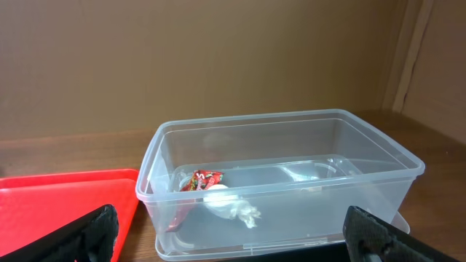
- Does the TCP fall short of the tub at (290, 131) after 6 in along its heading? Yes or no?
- Yes.
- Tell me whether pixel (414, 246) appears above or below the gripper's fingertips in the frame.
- Below.
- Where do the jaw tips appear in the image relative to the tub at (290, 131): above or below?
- Below.
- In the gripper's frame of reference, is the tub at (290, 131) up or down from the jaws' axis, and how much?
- 3.9 in down.
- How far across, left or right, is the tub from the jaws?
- 4.0 in right.
